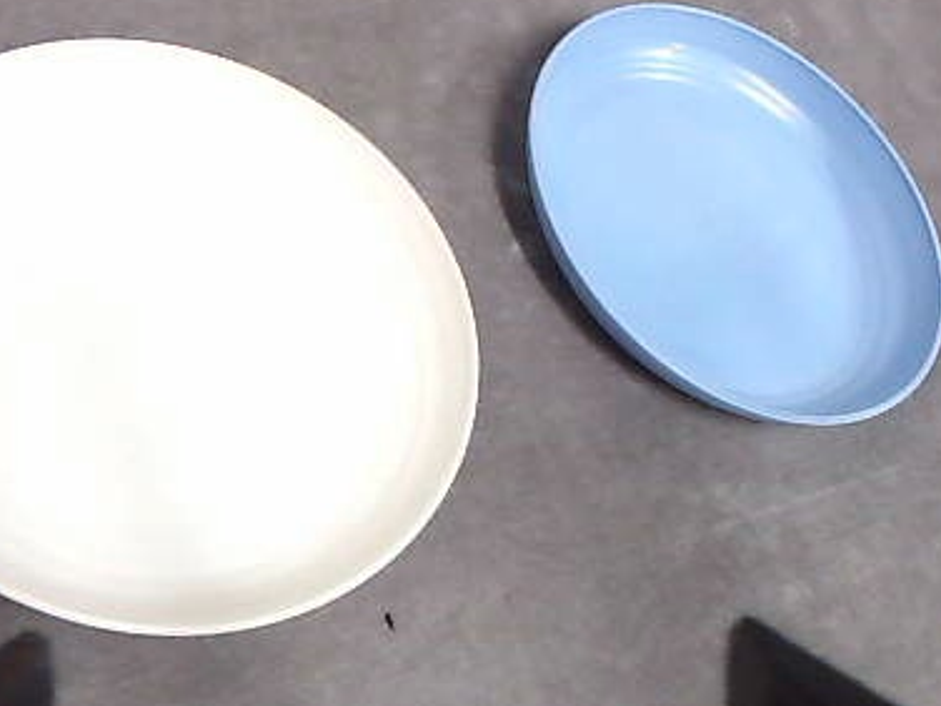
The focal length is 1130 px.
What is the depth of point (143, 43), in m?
0.387
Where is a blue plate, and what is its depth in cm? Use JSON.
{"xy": [742, 206], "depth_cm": 50.3}
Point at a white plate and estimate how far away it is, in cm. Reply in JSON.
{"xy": [143, 336], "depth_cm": 37.0}
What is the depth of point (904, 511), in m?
0.466
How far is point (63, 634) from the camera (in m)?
0.322
